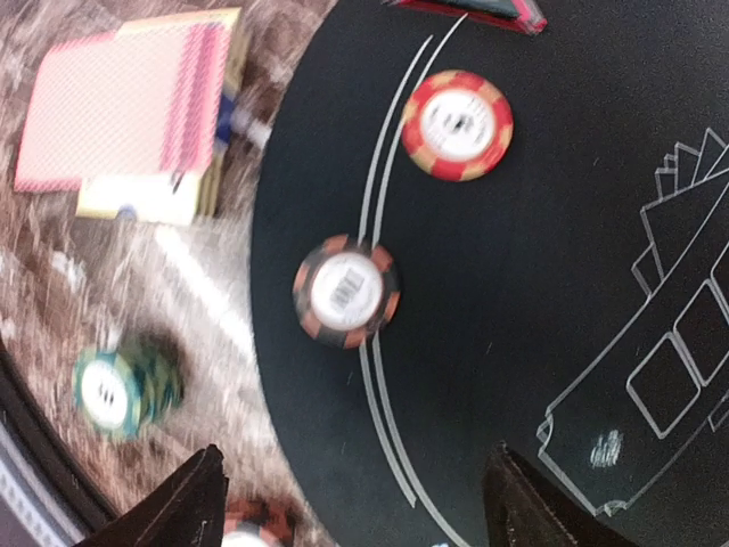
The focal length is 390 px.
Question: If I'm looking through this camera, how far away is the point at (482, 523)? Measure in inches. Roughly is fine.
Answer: roughly 6 inches

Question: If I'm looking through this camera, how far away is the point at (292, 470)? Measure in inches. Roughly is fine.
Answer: roughly 6 inches

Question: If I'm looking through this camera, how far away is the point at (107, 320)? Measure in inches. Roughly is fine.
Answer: roughly 6 inches

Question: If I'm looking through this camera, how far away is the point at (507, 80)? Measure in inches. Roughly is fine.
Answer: roughly 6 inches

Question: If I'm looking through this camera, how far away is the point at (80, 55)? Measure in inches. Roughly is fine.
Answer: roughly 5 inches

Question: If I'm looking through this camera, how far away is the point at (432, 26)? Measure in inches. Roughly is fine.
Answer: roughly 6 inches

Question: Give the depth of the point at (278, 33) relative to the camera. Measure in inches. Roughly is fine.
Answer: roughly 6 inches

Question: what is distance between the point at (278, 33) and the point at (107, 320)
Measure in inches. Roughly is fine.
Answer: roughly 6 inches

